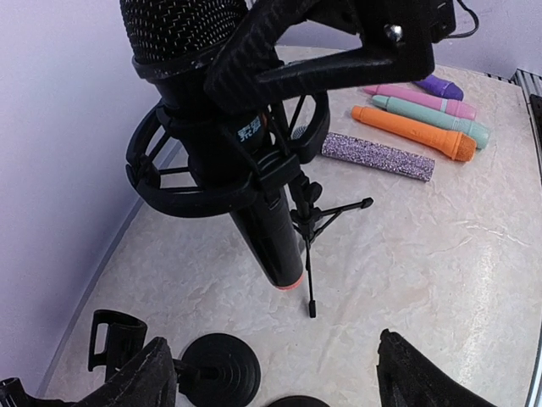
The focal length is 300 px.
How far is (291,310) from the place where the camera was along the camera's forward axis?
0.382 meters

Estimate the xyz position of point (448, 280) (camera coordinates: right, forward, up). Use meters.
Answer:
(0.240, 0.351, -0.103)

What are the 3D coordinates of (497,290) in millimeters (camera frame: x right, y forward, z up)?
(314, 322, -120)

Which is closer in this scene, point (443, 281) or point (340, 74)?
point (340, 74)

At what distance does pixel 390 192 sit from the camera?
1.452ft

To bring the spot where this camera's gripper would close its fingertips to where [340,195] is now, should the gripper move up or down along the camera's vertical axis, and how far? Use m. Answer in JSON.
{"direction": "up", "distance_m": 0.064}

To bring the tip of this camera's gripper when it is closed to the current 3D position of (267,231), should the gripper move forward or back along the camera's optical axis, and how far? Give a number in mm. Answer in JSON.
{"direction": "forward", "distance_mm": 95}

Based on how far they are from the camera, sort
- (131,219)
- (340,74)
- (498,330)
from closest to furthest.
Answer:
1. (340,74)
2. (498,330)
3. (131,219)

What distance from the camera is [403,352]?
7.5cm

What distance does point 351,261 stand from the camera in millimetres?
400

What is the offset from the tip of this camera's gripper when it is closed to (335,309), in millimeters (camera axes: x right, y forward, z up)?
(82, 276, -86)

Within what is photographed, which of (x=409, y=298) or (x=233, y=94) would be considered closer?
(x=233, y=94)

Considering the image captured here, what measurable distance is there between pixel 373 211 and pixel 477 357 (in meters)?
0.261

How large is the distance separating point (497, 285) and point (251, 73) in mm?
429

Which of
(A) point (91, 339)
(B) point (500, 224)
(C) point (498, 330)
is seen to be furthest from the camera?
(B) point (500, 224)

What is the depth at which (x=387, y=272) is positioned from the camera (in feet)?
1.244

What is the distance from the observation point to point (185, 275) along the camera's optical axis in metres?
0.444

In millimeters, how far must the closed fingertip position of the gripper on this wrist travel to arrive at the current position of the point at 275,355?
297

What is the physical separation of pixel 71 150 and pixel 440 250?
1.924ft

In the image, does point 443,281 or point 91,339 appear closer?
point 91,339

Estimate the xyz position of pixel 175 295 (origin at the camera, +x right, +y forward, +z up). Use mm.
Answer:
(-147, 428, -139)

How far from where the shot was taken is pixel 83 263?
1.551 feet

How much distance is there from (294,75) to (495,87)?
2.312 ft

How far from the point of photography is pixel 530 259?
32.6 centimetres

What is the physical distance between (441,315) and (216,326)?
12.07 inches

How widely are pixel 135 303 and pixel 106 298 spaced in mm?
66

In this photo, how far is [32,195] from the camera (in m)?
0.357
